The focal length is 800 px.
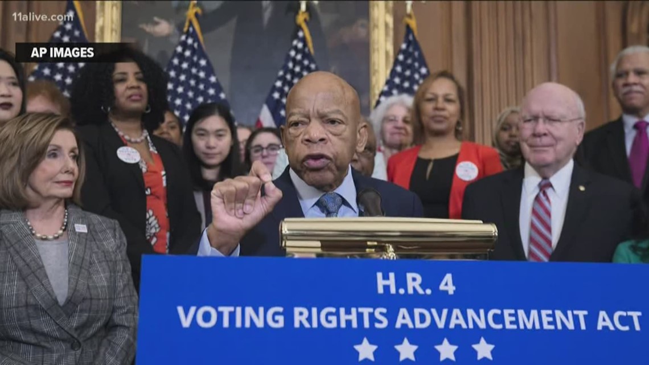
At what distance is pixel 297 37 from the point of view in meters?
7.24

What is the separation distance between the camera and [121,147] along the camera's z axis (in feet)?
13.3

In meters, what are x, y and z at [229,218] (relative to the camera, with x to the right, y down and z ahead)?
(-0.23, 0.09, 1.97)

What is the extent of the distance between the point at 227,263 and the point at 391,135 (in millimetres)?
4051

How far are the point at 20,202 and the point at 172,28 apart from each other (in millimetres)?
4368

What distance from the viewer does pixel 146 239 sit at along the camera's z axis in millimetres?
3867

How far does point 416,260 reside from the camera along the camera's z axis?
4.82 ft

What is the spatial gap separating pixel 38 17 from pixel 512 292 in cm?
650

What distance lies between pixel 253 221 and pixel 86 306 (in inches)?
55.2

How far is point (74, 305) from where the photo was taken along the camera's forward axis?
3.07 meters

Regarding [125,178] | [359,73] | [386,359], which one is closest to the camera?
[386,359]

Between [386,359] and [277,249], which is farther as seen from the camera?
[277,249]

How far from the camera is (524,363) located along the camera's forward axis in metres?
1.43

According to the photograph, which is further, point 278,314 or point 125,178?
point 125,178

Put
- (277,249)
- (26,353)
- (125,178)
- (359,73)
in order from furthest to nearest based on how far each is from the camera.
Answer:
(359,73) → (125,178) → (26,353) → (277,249)

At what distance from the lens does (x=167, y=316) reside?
1390mm

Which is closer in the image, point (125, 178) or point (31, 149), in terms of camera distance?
point (31, 149)

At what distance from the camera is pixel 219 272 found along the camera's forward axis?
1422mm

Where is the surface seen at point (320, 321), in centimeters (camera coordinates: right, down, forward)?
(-1, 25, 141)

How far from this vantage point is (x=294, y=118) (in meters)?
2.53

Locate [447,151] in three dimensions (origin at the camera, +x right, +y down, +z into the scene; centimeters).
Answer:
(72, -18, 464)

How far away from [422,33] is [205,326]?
6.47 meters

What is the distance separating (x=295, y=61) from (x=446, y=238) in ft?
18.6
